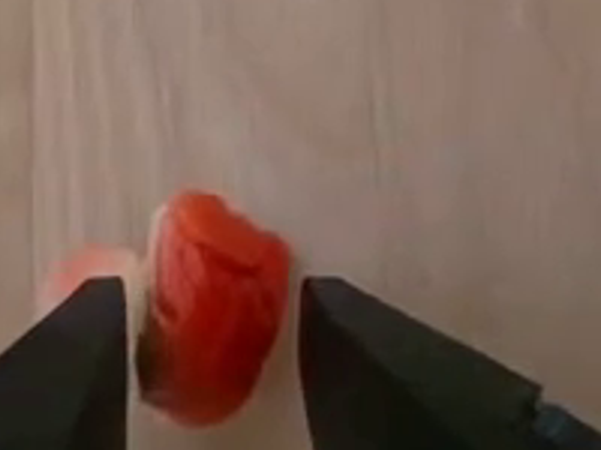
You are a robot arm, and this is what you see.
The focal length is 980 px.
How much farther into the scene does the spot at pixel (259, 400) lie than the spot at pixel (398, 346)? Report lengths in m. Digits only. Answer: 0.032
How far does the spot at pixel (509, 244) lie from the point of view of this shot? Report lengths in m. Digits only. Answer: 0.120
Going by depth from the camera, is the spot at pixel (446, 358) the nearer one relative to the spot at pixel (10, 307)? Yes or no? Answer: yes
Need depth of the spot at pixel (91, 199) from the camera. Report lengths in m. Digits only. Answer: 0.129
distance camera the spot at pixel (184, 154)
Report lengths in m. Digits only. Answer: 0.128
